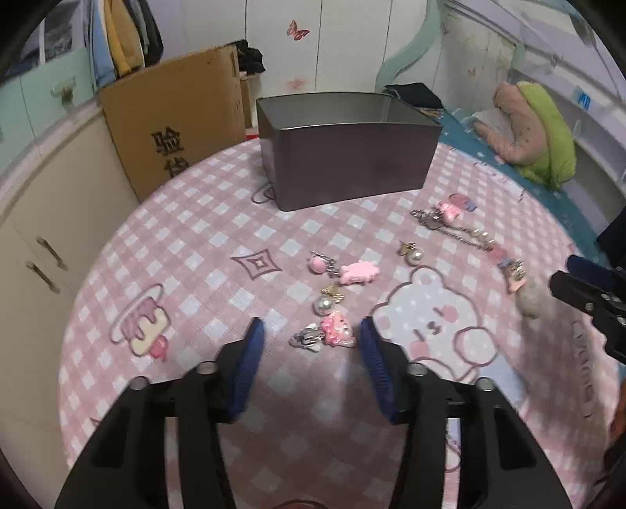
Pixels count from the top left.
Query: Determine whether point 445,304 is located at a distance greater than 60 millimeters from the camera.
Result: Yep
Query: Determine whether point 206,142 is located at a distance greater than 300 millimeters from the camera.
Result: Yep
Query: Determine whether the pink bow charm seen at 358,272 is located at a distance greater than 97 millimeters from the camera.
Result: Yep
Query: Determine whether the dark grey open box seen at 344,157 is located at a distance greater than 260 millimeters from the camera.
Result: Nope
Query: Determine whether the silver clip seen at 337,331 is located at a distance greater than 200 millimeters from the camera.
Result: Nope
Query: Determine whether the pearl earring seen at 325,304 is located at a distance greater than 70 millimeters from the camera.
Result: Yep
